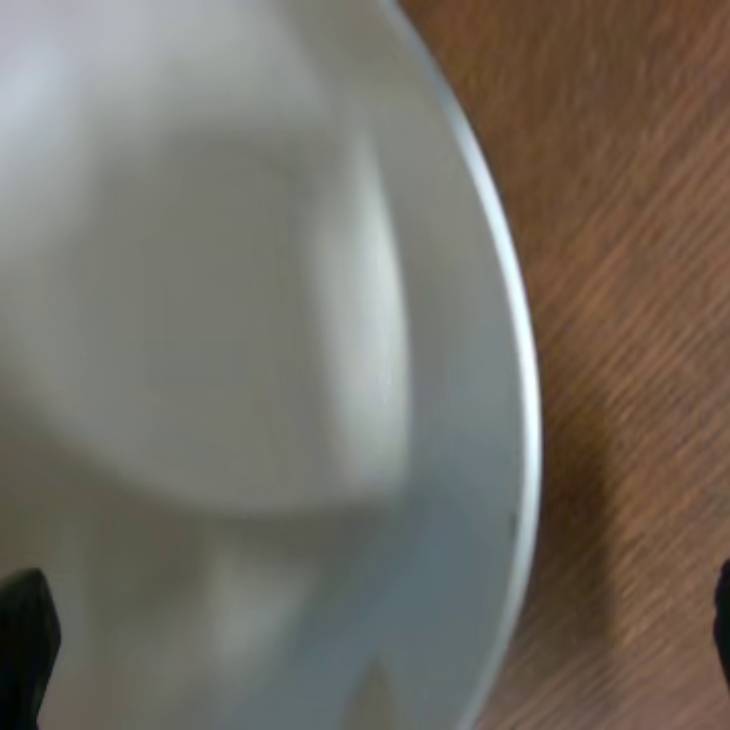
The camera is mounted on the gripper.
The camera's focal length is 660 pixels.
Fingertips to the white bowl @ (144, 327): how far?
0.108 m
